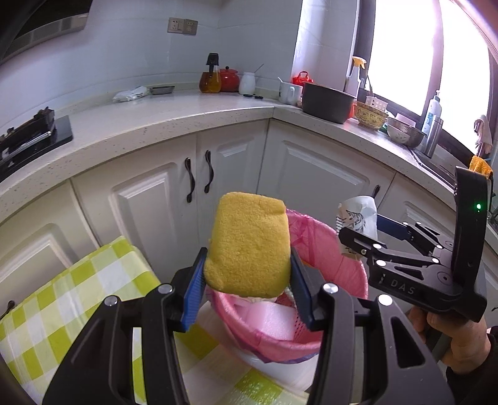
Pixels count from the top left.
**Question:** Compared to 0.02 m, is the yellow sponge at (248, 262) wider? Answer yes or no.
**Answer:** Yes

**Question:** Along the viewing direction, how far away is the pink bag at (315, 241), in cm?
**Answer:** Close to 35.0 cm.

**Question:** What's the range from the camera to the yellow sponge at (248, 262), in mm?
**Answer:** Somewhere near 104 mm.

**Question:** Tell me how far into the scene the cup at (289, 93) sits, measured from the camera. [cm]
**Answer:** The cup at (289, 93) sits about 62.5 cm away.

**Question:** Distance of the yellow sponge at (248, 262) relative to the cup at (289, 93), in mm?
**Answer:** roughly 706 mm

